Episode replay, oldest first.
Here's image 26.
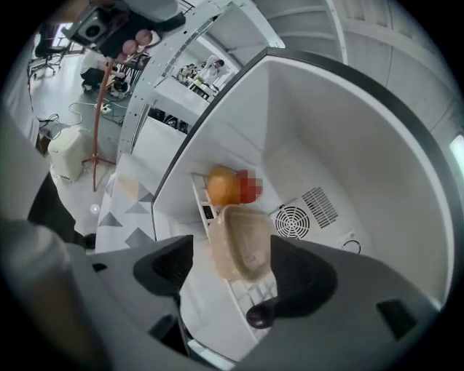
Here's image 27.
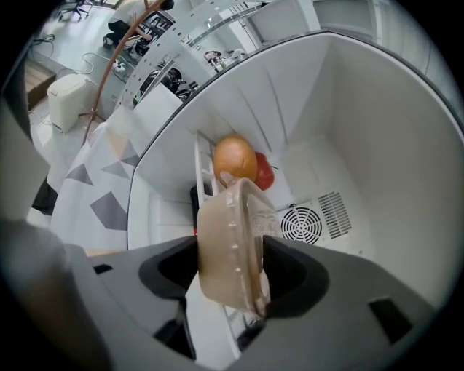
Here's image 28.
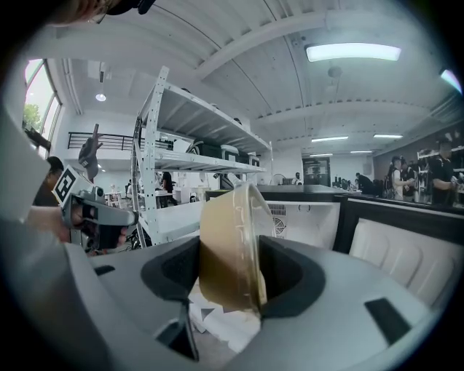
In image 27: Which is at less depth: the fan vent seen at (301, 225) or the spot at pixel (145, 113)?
fan vent seen at (301, 225)
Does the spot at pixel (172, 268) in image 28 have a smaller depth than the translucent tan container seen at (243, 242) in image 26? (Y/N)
Y
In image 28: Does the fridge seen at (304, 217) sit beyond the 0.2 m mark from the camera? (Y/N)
Y
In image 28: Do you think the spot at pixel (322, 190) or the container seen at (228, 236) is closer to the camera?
container seen at (228, 236)
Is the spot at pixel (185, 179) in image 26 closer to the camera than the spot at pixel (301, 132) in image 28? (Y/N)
Y
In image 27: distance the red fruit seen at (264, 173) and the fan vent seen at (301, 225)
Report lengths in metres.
0.124
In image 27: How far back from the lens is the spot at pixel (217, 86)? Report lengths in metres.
0.104
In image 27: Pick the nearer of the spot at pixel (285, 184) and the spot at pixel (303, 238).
spot at pixel (303, 238)
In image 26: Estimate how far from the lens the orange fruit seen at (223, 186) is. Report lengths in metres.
0.192
